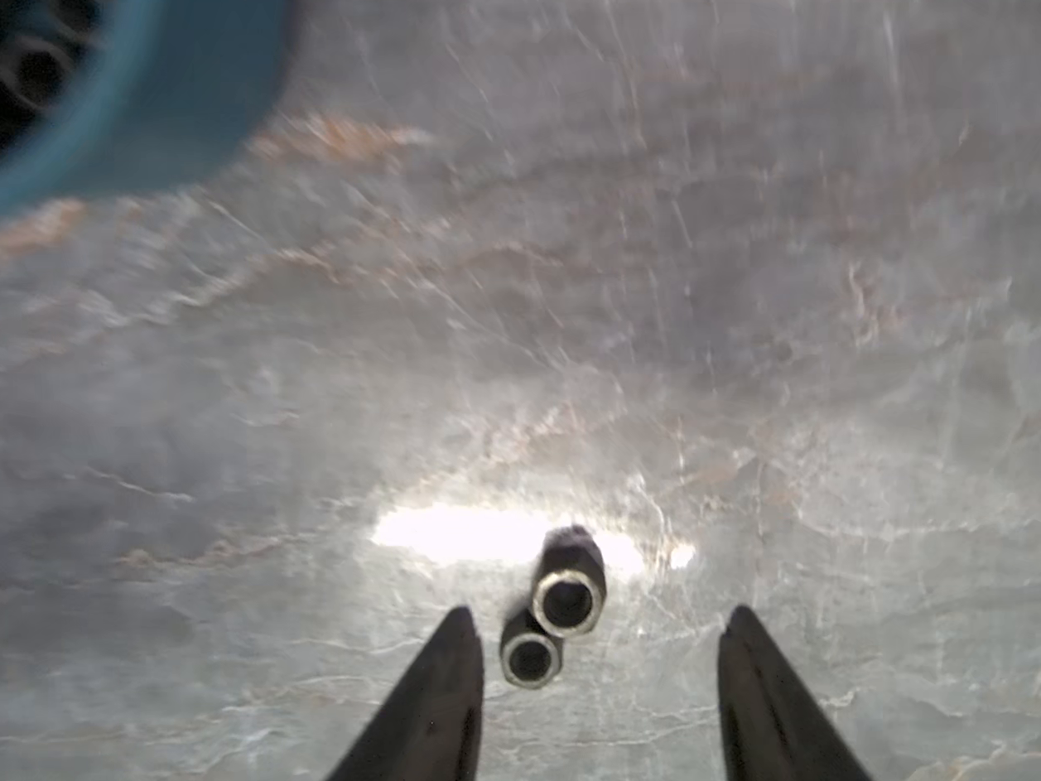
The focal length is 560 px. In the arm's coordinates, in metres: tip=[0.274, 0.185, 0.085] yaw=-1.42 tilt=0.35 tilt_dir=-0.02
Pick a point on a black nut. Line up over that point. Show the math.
Black nut: at (571, 580)
Spot straight below the gripper: (580, 480)
Offset right in the picture ≈ -0.003 m
Offset up in the picture ≈ -0.027 m
Picture right, in the arm's axes = (cos(yaw), sin(yaw)) = (cos(-1.42), sin(-1.42)) = (0.150, -0.989)
Picture up, in the arm's axes = (-sin(yaw), cos(yaw)) = (0.989, 0.150)
Move = offset right × picture right + offset up × picture up = -0.003 × (0.150, -0.989) + (-0.027) × (0.989, 0.150) = (-0.027, -0.001) m
Target = tip + move = (0.274, 0.185) + (-0.027, -0.001) = (0.247, 0.184) m
Length of the move = √((-0.027)² + (-0.001)²) = 0.027 m
Lined up to begin with (within 0.02 m)? 0.027 ≥ 0.02, so no
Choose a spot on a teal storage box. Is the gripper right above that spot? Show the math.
Teal storage box: at (169, 94)
Spot straight below the gripper: (580, 480)
Offset right in the picture ≈ -0.077 m
Offset up in the picture ≈ 0.090 m
Picture right, in the arm's axes = (cos(yaw), sin(yaw)) = (cos(-1.42), sin(-1.42)) = (0.150, -0.989)
Picture up, in the arm's axes = (-sin(yaw), cos(yaw)) = (0.989, 0.150)
Move = offset right × picture right + offset up × picture up = -0.077 × (0.150, -0.989) + 0.090 × (0.989, 0.150) = (0.077, 0.090) m
Target = tip + move = (0.274, 0.185) + (0.077, 0.090) = (0.351, 0.275) m
Length of the move = √(0.077² + 0.090²) = 0.118 m
Lined up (within 0.02 m)? 0.118 ≥ 0.02, so no
